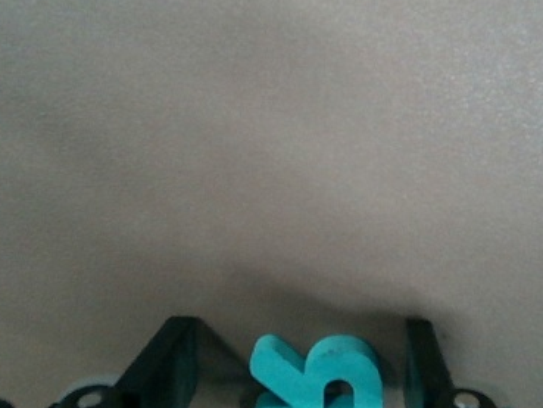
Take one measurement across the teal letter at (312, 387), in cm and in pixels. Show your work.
True size: about 2.9 cm
Opposite edges: (264, 387), (383, 387)
Apparent size = 383 - 264 = 119 px
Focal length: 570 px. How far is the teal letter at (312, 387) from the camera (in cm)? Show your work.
Depth = focal length * true size / apparent size = 570 * 2.9 / 119 = 13.9 cm
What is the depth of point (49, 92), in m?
0.14
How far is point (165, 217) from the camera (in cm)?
14.4
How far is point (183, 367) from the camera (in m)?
0.14
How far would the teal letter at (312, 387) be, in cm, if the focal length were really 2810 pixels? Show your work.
Depth = focal length * true size / apparent size = 2810 * 2.9 / 119 = 68.5 cm
